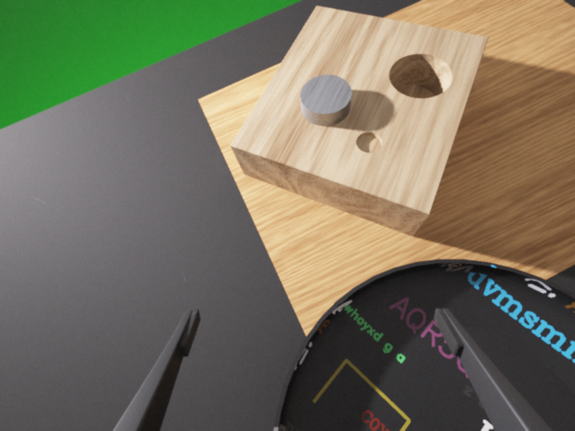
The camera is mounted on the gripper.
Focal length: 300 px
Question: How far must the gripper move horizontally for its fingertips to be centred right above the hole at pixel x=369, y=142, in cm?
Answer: 11.6 cm

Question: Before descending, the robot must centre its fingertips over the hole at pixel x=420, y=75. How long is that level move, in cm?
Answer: 18.2 cm

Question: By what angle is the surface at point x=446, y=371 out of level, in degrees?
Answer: 0°

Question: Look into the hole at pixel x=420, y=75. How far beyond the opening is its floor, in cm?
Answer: 2.9 cm

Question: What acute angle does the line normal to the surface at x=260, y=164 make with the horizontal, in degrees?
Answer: 0°

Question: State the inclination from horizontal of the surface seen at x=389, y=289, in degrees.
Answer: 30°

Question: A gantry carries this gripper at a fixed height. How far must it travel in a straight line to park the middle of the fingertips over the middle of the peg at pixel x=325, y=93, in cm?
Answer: 14.3 cm

